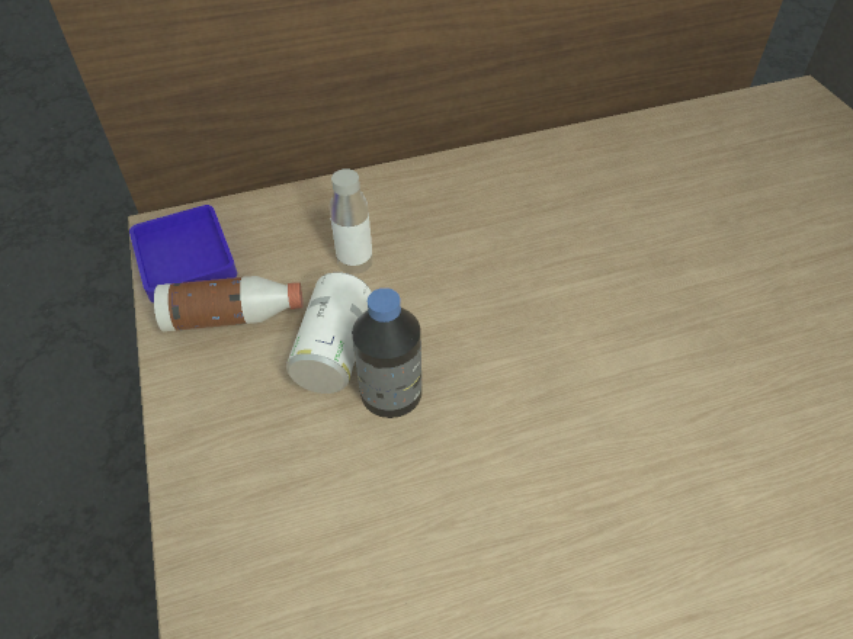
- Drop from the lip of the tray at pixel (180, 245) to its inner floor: 1.6 cm
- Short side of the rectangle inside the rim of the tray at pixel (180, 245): 9.7 cm
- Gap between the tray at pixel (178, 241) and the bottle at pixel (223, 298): 1.1 cm
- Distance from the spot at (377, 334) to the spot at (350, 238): 20.6 cm
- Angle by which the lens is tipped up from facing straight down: 40 degrees
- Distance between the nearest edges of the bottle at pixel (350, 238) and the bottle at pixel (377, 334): 14.7 cm
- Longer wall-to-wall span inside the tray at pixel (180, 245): 11.5 cm
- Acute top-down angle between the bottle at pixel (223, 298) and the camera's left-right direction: 7 degrees
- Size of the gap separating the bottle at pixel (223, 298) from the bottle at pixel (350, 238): 6.4 cm
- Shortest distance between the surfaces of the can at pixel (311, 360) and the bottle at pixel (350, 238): 5.6 cm
